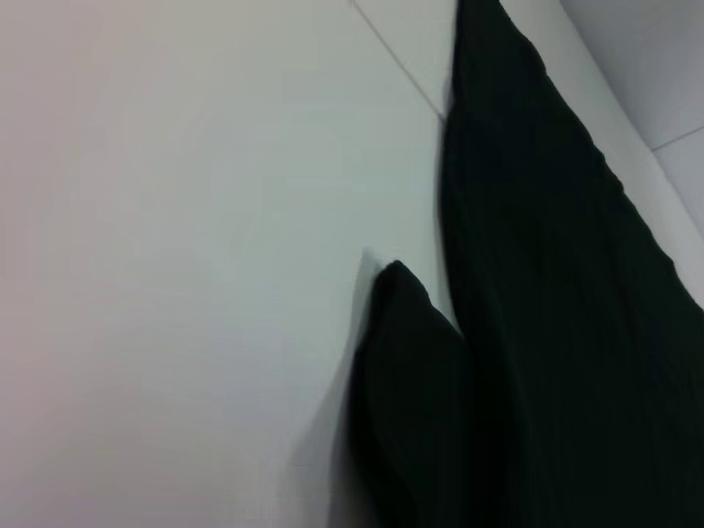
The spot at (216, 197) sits 20.7 cm from the camera.
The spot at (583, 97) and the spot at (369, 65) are 49.6 cm apart.
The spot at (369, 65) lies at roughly 33.7 cm from the camera.
